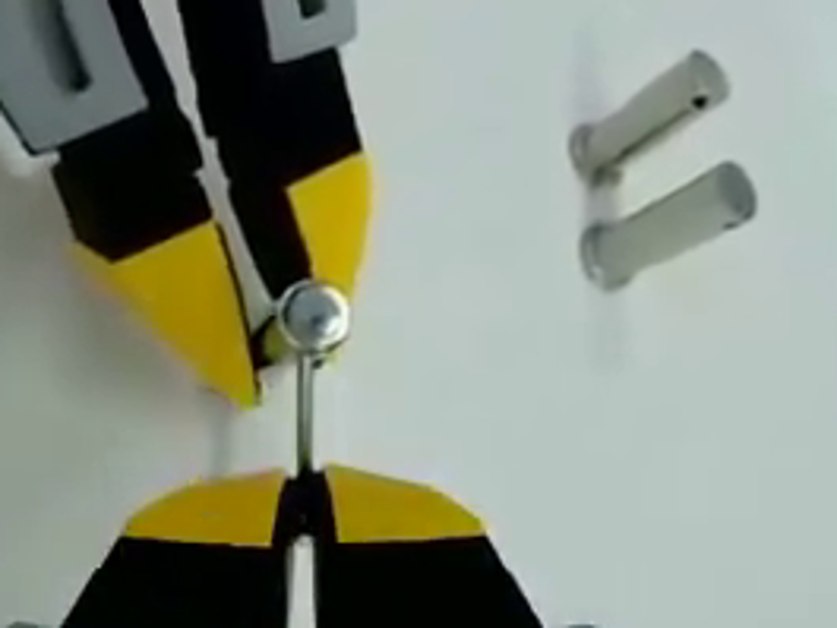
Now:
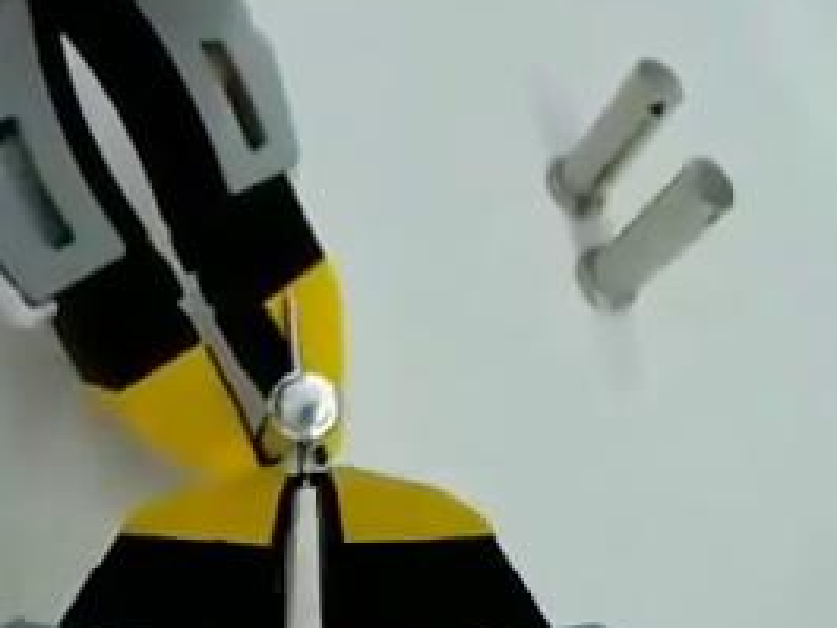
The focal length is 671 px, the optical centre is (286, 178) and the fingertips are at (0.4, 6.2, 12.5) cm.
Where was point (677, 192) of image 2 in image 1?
[700, 191]
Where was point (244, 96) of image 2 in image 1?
out of view
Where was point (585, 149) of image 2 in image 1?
[616, 123]
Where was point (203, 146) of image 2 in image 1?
[252, 4]
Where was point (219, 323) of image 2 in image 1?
[233, 201]
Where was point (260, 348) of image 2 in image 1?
[275, 241]
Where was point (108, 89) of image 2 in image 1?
out of view
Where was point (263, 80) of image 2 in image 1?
out of view
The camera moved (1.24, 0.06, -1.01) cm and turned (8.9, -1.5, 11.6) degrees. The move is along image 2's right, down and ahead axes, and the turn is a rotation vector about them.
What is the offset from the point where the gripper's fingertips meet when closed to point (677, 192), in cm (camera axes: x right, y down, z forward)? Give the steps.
Match in image 1: (700, 191)
Lens distortion: too large to triangulate
Estimated depth ≈ 17.7 cm
Right of the camera ≈ 11.7 cm
Down from the camera ≈ 0.4 cm
From the fingertips = (right, down, depth) − fingertips = (11.7, 0.4, 17.7) − (0.4, 6.2, 12.5) = (11.3, -5.8, 5.2) cm
Would the fingertips close on that exact spot? no
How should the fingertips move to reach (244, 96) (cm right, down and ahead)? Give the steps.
Match in image 1: out of view, so can't triangulate
Estimated depth ≈ 14.7 cm
Right of the camera = (x − centre x) × depth / focal length = (244 − 286) × 14.7 / 671 = -0.9 cm
Down from the camera = (y − centre y) × depth / focal length = (96 − 178) × 14.7 / 671 = -1.8 cm
From the fingertips = (right, down, depth) − fingertips = (-0.9, -1.8, 14.7) − (0.4, 6.2, 12.5) = (-1.3, -8.0, 2.2) cm
Would the fingertips close on that exact spot? no
